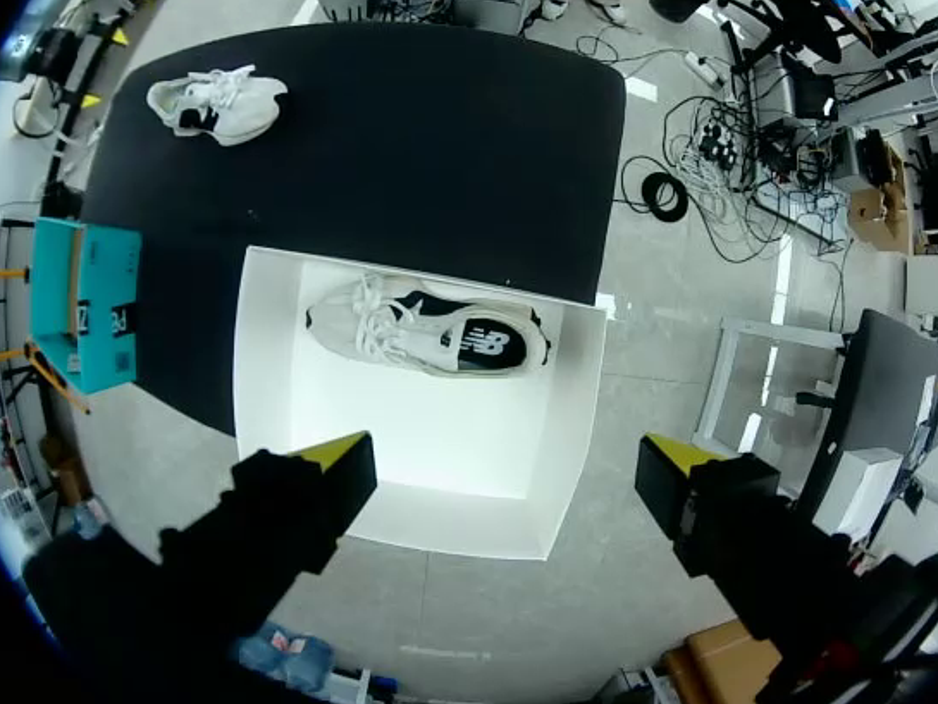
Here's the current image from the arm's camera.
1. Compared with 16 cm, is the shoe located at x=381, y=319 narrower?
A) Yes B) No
A
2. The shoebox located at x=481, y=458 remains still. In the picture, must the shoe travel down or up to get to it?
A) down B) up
A
